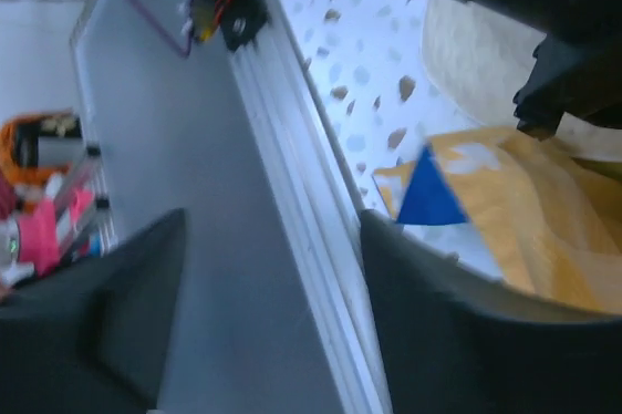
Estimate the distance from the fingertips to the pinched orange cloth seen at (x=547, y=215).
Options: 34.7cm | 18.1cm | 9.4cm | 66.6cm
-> 18.1cm
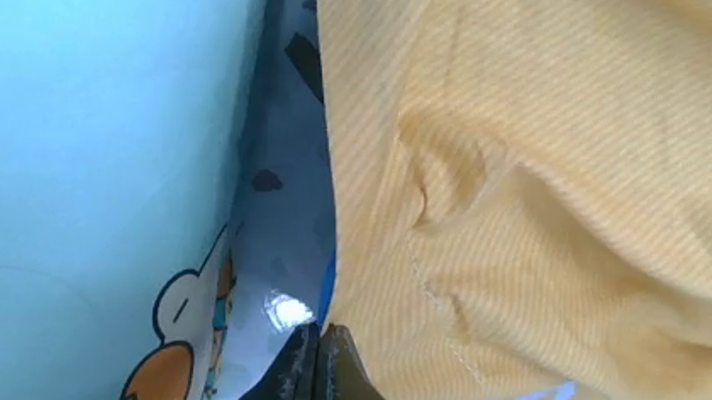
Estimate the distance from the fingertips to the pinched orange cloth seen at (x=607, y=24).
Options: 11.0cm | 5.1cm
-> 11.0cm
